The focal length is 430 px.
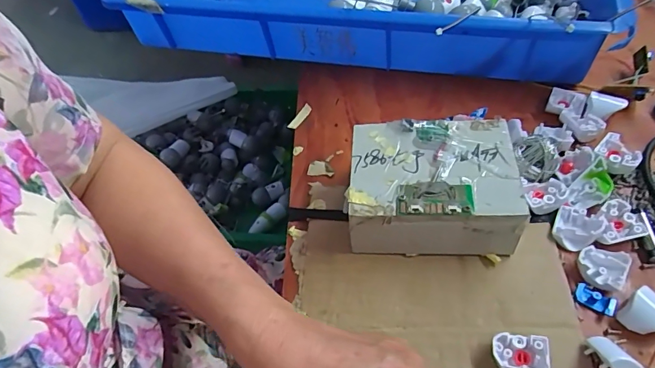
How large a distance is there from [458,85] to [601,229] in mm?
205

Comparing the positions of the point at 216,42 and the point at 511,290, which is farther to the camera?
the point at 216,42

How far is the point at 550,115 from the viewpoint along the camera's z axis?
0.417m

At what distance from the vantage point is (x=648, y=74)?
1.409 ft

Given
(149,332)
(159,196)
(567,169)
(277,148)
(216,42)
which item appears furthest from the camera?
(277,148)

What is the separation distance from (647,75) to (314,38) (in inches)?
13.40

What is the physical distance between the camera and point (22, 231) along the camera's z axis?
0.164 metres

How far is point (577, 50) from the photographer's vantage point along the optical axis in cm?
40.4

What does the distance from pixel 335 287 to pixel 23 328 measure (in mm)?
209

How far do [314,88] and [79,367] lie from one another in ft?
1.186

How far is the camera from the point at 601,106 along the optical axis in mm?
407

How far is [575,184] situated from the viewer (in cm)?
35.6

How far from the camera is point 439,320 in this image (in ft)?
0.996

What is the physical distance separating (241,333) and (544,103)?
0.370m

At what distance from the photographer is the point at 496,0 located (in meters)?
0.516

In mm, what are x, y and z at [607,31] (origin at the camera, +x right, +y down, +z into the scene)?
(250, -136, 382)

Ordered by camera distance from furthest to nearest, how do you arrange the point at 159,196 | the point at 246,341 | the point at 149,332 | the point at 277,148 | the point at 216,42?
1. the point at 277,148
2. the point at 216,42
3. the point at 159,196
4. the point at 149,332
5. the point at 246,341

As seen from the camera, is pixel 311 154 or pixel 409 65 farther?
pixel 409 65

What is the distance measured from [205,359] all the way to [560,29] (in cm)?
41.9

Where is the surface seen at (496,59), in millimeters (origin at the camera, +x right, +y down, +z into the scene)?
(172, -127, 436)

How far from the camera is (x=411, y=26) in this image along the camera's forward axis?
0.410 meters

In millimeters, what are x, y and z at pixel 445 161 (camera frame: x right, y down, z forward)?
(89, -17, 323)

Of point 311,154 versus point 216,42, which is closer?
point 311,154
